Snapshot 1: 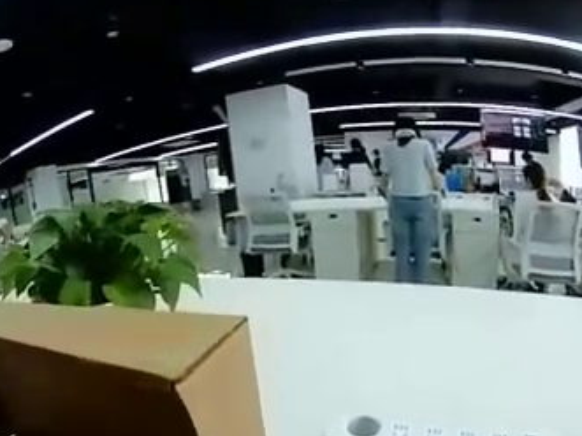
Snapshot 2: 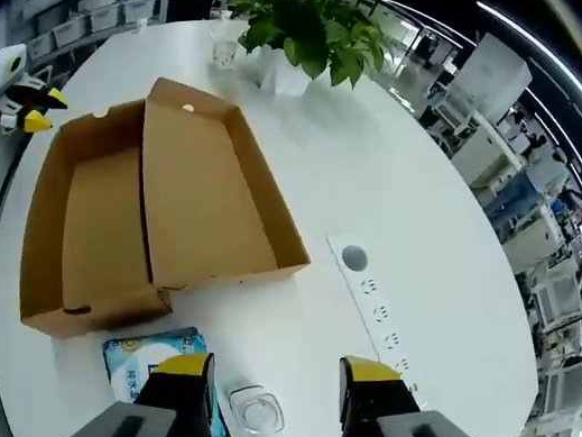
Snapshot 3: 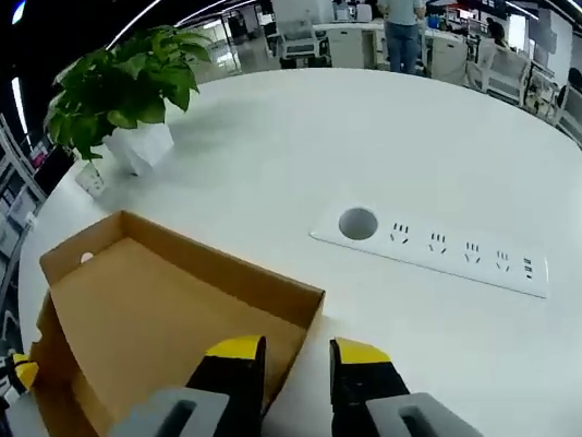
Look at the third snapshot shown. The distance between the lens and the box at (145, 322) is 0.6 ft.
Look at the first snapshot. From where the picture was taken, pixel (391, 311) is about 2.4 ft away.
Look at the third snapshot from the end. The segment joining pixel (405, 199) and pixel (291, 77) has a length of 12.2 ft.
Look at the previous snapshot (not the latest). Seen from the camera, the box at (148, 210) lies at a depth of 0.6 ft.
